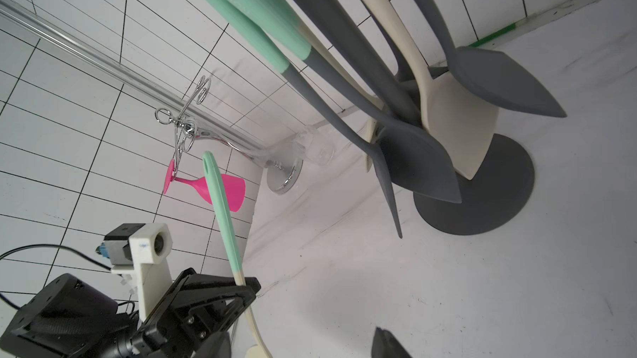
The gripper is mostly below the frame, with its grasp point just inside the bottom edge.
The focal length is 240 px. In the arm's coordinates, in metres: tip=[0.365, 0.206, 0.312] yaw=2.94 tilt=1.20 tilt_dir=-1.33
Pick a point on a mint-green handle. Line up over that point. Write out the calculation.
Mint-green handle: pixel (215, 194)
Spot straight below the gripper: (491, 357)
Error right in the picture ~ -0.107 m
Error up in the picture ~ 0.117 m
Picture right, in the arm's axes = (cos(yaw), sin(yaw)) = (cos(2.94), sin(2.94)) = (-0.980, 0.200)
Picture up, in the arm's axes = (-sin(yaw), cos(yaw)) = (-0.200, -0.980)
Move = error right * picture right + error up * picture up = -0.107 * (-0.980, 0.200) + 0.117 * (-0.200, -0.980) = (0.081, -0.136) m
Target = tip + move = (0.365, 0.206) + (0.081, -0.136) = (0.446, 0.070) m
Distance to move = sqrt(0.081**2 + (-0.136)**2) = 0.158 m
Lined up before moving (within 0.02 m)? 0.158 >= 0.02, so no
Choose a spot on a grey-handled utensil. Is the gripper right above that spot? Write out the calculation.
Grey-handled utensil: pixel (486, 70)
Spot straight below the gripper: (491, 357)
Error right in the picture ~ 0.101 m (measured parallel to the ground, though from here the point appears left of the landing spot)
Error up in the picture ~ 0.197 m
Picture right, in the arm's axes = (cos(yaw), sin(yaw)) = (cos(2.94), sin(2.94)) = (-0.980, 0.200)
Picture up, in the arm's axes = (-sin(yaw), cos(yaw)) = (-0.200, -0.980)
Move = error right * picture right + error up * picture up = 0.101 * (-0.980, 0.200) + 0.197 * (-0.200, -0.980) = (-0.138, -0.173) m
Target = tip + move = (0.365, 0.206) + (-0.138, -0.173) = (0.227, 0.033) m
Distance to move = sqrt((-0.138)**2 + (-0.173)**2) = 0.221 m
Lined up (within 0.02 m)? 0.221 >= 0.02, so no
